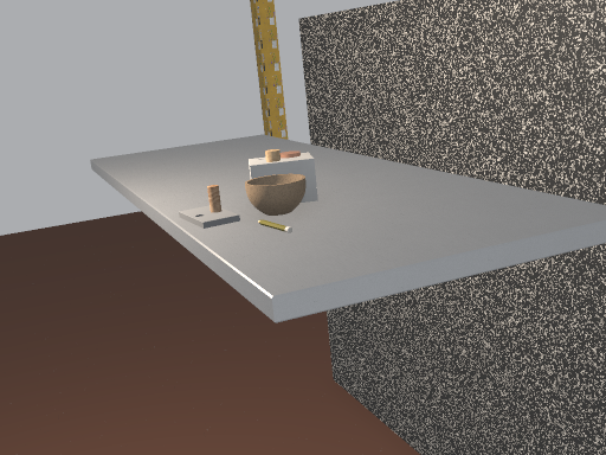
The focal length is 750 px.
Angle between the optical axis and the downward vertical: 76 degrees
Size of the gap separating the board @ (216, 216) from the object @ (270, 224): 4 cm
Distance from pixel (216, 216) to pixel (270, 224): 11 cm
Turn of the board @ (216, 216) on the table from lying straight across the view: 62 degrees
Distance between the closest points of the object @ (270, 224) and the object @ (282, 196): 3 cm
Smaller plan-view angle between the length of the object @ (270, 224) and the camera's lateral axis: 57 degrees
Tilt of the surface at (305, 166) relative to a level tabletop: 89 degrees
